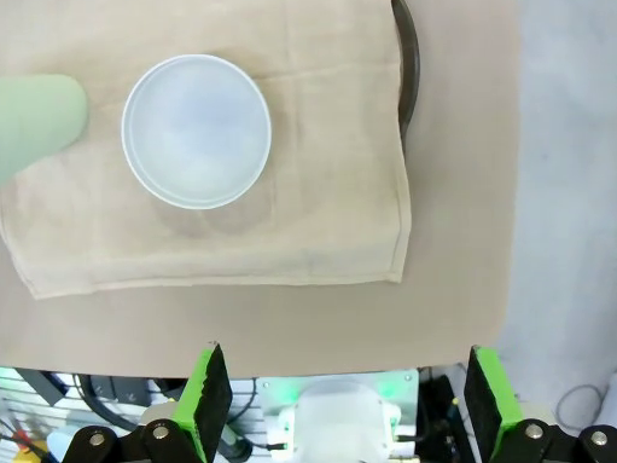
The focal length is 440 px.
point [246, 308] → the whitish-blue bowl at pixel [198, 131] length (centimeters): 18.0
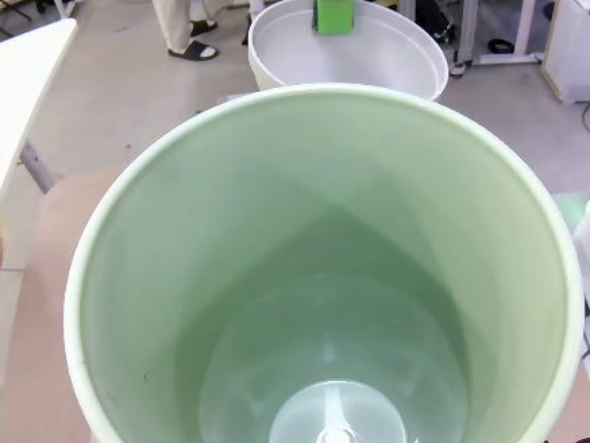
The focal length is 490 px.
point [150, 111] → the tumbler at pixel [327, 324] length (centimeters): 226.3
